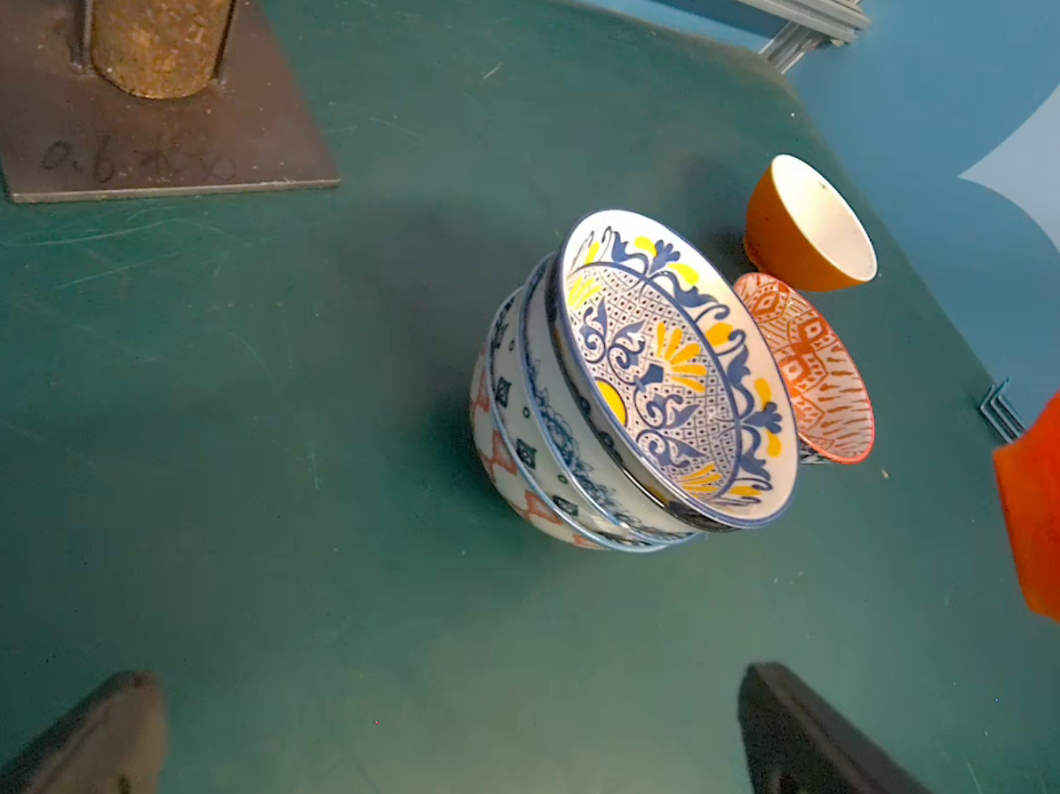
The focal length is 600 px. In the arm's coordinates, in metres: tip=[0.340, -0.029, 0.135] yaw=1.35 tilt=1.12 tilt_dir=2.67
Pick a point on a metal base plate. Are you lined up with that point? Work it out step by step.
Metal base plate: at (88, 142)
Spot straight below the gripper: (272, 713)
Offset right in the image ≈ -0.107 m
Offset up in the image ≈ 0.183 m
Image right, in the arm's axes = (cos(yaw), sin(yaw)) = (cos(1.35), sin(1.35)) = (0.219, 0.976)
Image up, in the arm's axes = (-sin(yaw), cos(yaw)) = (-0.976, 0.219)
Move = offset right × image right + offset up × image up = -0.107 × (0.219, 0.976) + 0.183 × (-0.976, 0.219) = (-0.202, -0.064) m
Target = tip + move = (0.340, -0.029) + (-0.202, -0.064) = (0.138, -0.093) m
Distance to move = √((-0.202)² + (-0.064)²) = 0.212 m
Lined up (within 0.02 m)? 0.212 ≥ 0.02, so no
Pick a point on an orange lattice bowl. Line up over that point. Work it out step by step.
Orange lattice bowl: at (823, 378)
Spot straight below the gripper: (272, 713)
Offset right in the image ≈ 0.299 m
Offset up in the image ≈ 0.171 m
Image right, in the arm's axes = (cos(yaw), sin(yaw)) = (cos(1.35), sin(1.35)) = (0.219, 0.976)
Image up, in the arm's axes = (-sin(yaw), cos(yaw)) = (-0.976, 0.219)
Move = offset right × image right + offset up × image up = 0.299 × (0.219, 0.976) + 0.171 × (-0.976, 0.219) = (-0.101, 0.329) m
Target = tip + move = (0.340, -0.029) + (-0.101, 0.329) = (0.239, 0.300) m
Distance to move = √((-0.101)² + 0.329²) = 0.344 m
Already lined up (within 0.02 m)? 0.344 ≥ 0.02, so no
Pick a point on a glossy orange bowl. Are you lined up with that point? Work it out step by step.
Glossy orange bowl: at (805, 238)
Spot straight below the gripper: (272, 713)
Offset right in the image ≈ 0.318 m
Offset up in the image ≈ 0.276 m
Image right, in the arm's axes = (cos(yaw), sin(yaw)) = (cos(1.35), sin(1.35)) = (0.219, 0.976)
Image up, in the arm's axes = (-sin(yaw), cos(yaw)) = (-0.976, 0.219)
Move = offset right × image right + offset up × image up = 0.318 × (0.219, 0.976) + 0.276 × (-0.976, 0.219) = (-0.200, 0.371) m
Target = tip + move = (0.340, -0.029) + (-0.200, 0.371) = (0.140, 0.342) m
Distance to move = √((-0.200)² + 0.371²) = 0.421 m
Lined up (within 0.02 m)? 0.421 ≥ 0.02, so no
